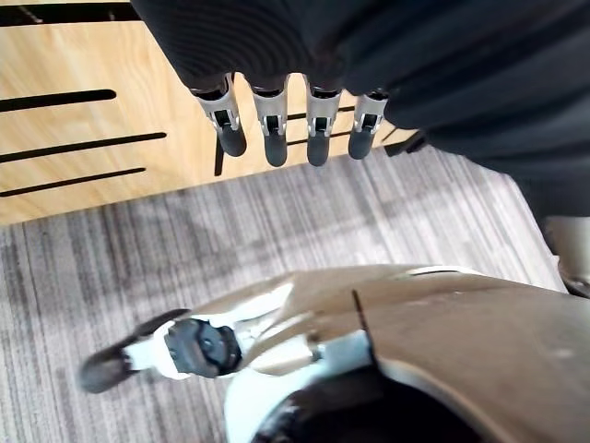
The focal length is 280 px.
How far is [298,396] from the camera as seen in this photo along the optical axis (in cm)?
8.8

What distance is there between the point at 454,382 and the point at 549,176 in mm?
54

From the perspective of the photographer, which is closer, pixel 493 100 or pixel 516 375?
pixel 493 100

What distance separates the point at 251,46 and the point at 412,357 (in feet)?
0.309

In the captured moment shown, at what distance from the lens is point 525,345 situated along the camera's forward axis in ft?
0.258

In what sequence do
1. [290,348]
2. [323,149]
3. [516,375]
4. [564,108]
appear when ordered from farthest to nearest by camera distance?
1. [323,149]
2. [290,348]
3. [516,375]
4. [564,108]

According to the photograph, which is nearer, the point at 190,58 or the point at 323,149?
the point at 190,58

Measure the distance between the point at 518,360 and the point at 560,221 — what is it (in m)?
0.045

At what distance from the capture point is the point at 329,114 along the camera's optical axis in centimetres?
14.0

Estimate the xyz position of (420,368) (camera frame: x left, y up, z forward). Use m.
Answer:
(-0.033, -0.039, 0.078)

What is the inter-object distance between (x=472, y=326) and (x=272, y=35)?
100 mm

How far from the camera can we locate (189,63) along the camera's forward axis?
0.076 metres

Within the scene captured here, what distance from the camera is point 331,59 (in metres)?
0.062

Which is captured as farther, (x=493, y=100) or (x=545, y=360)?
(x=545, y=360)

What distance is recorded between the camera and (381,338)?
91 mm

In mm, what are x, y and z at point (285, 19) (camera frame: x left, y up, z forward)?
(4, 42, 57)

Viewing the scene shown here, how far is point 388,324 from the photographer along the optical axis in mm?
98

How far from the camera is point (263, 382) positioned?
0.312 feet

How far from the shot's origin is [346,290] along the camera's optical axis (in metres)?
0.135

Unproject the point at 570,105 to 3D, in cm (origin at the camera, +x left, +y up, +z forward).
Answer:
(-4.2, 1.9, 4.3)

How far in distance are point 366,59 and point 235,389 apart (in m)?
0.111

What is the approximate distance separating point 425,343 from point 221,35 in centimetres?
10.0

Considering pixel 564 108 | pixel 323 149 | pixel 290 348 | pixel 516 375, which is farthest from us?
pixel 323 149
